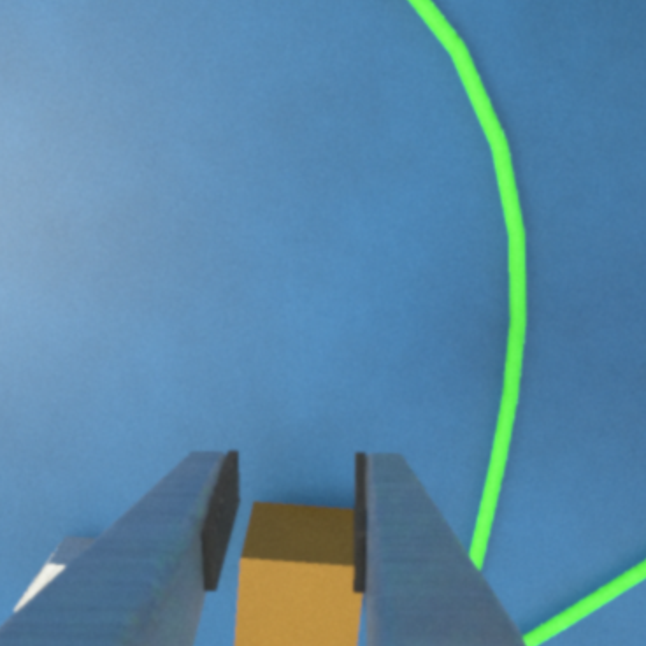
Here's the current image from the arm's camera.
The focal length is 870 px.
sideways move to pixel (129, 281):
left: 4.3 cm
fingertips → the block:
5.5 cm
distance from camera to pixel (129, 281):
19.9 cm
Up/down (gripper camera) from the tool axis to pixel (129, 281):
up
